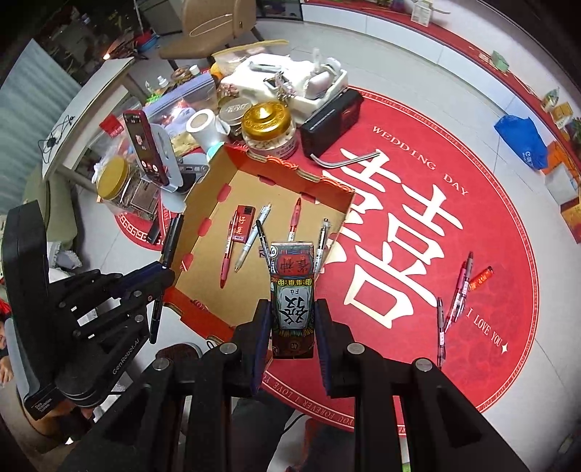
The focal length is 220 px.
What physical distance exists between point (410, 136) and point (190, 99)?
487 mm

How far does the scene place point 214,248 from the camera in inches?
16.02

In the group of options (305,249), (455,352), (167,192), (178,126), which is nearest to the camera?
(305,249)

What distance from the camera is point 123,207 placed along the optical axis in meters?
0.422

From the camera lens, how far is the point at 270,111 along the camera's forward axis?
0.333 m

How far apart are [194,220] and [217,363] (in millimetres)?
362

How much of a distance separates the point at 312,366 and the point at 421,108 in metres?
1.303

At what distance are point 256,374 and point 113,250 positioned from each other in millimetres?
1465

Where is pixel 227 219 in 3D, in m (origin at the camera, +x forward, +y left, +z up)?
(0.415, 0.124, 0.052)

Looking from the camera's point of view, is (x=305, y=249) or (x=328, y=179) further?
(x=328, y=179)

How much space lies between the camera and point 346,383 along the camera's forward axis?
0.210 ft

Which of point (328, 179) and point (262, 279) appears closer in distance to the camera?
point (328, 179)

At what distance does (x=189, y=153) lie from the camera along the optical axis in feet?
1.542

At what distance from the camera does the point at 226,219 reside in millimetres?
415

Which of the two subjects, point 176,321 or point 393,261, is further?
point 176,321

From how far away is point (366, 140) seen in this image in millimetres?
414

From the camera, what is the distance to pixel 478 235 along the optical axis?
0.343 metres

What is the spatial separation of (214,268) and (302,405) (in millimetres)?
304

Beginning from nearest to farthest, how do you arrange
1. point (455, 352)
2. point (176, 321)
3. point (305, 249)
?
point (305, 249) < point (455, 352) < point (176, 321)

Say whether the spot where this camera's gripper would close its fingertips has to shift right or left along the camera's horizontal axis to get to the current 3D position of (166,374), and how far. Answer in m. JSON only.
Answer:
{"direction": "left", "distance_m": 0.044}

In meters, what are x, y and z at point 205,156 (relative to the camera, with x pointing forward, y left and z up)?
(0.460, 0.201, 0.208)

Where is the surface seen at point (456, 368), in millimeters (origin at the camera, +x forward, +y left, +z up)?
(299, -320, -236)

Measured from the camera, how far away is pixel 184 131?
17.42 inches

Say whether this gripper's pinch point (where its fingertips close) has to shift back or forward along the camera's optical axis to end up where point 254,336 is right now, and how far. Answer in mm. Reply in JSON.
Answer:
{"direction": "back", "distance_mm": 42}

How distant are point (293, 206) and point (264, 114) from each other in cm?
17.4

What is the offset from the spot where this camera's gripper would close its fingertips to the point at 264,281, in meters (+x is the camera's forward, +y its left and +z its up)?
(0.254, 0.049, -0.023)

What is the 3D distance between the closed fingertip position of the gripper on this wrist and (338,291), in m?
0.251
